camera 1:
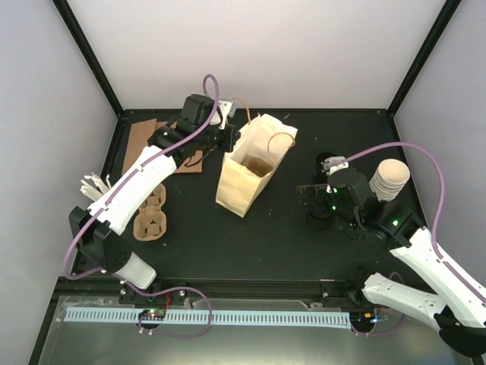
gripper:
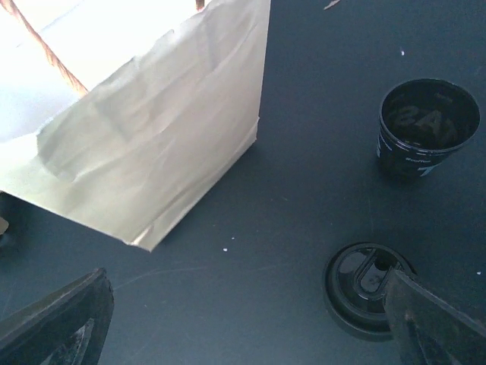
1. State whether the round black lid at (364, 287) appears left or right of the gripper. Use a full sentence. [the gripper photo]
Horizontally, the round black lid at (364, 287) is offset from the gripper to the right.
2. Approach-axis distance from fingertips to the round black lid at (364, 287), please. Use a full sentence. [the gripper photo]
The forward offset of the round black lid at (364, 287) from the gripper's fingertips along the gripper's pointing direction is 5.2 inches.
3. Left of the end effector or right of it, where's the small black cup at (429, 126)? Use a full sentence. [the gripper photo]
With the gripper as reference, the small black cup at (429, 126) sits to the right.
